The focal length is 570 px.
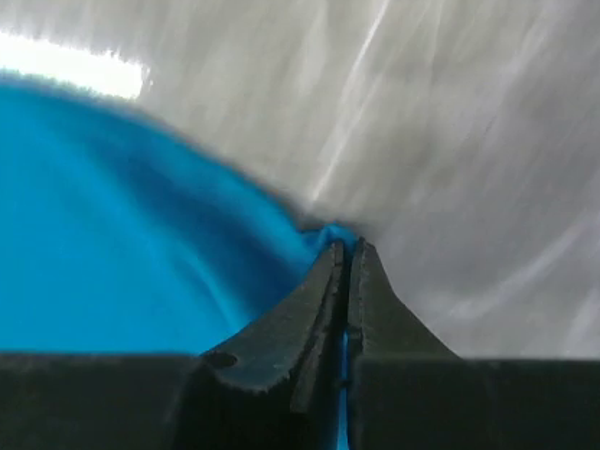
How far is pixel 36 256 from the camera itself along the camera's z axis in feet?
0.55

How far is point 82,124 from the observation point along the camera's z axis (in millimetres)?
140

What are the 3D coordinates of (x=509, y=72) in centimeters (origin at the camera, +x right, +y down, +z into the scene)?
(4.8, -3.5, 12.3)

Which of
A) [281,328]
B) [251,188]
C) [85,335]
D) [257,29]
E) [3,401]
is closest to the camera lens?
[3,401]

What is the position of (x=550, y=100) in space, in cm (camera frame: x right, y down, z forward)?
(5.9, -2.9, 12.6)

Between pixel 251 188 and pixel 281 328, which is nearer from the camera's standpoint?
pixel 281 328

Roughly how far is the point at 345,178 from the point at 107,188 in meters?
0.06

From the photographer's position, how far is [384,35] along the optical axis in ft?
0.40

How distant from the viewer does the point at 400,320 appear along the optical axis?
0.09m

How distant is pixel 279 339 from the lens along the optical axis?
0.09 m

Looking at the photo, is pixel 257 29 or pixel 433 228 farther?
pixel 433 228

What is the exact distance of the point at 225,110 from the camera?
0.14 metres

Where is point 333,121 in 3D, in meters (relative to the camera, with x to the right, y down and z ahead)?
(0.008, -0.025, 0.134)

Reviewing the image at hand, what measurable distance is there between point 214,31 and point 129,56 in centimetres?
2.1

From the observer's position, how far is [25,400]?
0.04 meters

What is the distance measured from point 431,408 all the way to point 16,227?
153 mm

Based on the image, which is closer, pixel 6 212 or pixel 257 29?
pixel 257 29

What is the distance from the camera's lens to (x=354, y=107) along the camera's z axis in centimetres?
13.2

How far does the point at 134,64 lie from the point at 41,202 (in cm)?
4.8

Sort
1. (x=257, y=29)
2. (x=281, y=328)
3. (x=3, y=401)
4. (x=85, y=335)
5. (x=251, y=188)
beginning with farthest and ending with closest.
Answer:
1. (x=85, y=335)
2. (x=251, y=188)
3. (x=257, y=29)
4. (x=281, y=328)
5. (x=3, y=401)

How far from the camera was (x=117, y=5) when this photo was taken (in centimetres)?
12.4

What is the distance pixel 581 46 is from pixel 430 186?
0.158 feet

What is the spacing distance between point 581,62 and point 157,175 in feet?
0.34
